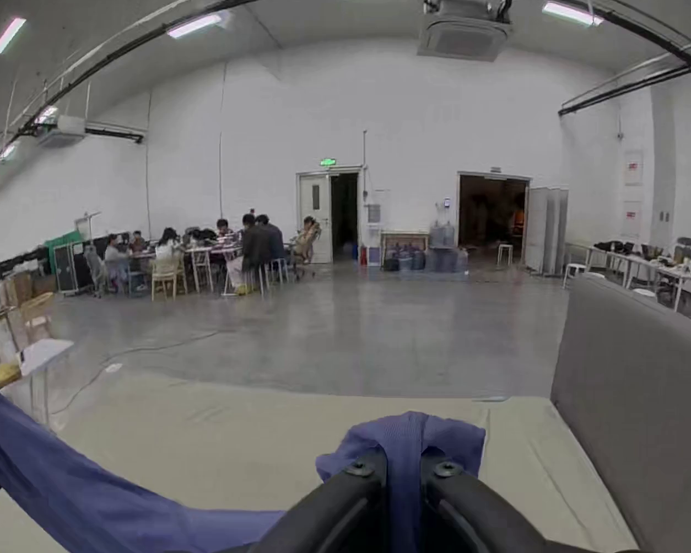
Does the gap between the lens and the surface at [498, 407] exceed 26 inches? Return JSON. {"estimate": true}
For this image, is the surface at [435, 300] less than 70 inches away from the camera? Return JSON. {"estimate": false}
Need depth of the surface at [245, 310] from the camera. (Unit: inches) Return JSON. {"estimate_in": 161.3}
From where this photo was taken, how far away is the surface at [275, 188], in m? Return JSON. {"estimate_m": 6.945}
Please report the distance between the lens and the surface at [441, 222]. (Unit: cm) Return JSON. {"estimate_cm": 649.2}
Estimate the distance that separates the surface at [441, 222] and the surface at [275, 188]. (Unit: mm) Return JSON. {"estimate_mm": 3756}
